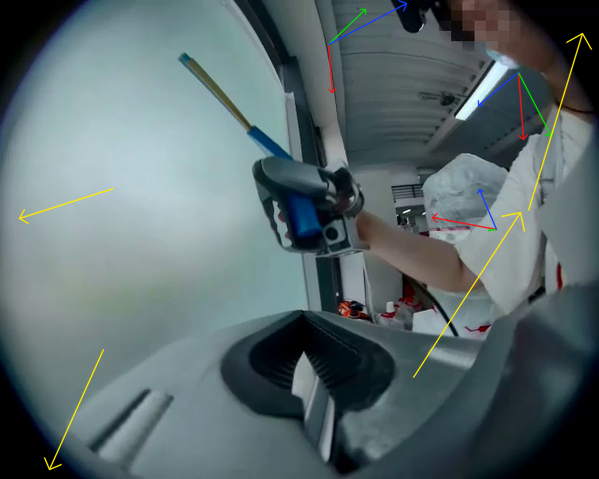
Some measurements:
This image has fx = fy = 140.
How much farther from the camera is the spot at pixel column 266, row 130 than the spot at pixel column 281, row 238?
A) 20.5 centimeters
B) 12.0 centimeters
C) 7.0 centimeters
A) 20.5 centimeters
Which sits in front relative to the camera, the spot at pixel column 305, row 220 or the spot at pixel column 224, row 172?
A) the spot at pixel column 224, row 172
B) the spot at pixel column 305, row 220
B) the spot at pixel column 305, row 220
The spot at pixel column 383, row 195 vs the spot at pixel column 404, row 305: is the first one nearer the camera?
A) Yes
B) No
B) No
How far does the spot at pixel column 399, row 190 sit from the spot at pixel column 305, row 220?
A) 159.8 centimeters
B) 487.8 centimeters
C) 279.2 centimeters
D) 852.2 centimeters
D) 852.2 centimeters
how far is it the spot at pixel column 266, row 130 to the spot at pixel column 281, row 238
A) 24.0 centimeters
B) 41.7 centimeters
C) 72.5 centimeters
B) 41.7 centimeters
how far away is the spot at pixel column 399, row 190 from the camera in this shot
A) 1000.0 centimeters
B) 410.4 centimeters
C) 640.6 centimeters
C) 640.6 centimeters
